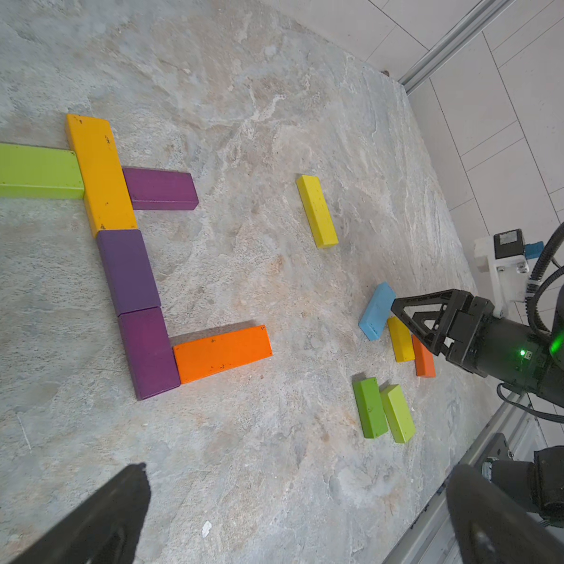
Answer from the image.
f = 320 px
In which direction and by how much should the end effector translate sideways to align with the bright yellow block seen at (402, 339) in millimetres? A rough figure will do. 139 to the right
Robot, is the purple block seen at (154, 379) under 240mm from your finger tips? Yes.
Give the along-axis distance from the fingertip plane to the bright yellow block seen at (402, 339). (Unit: millimetres) A rough figure will do. 297
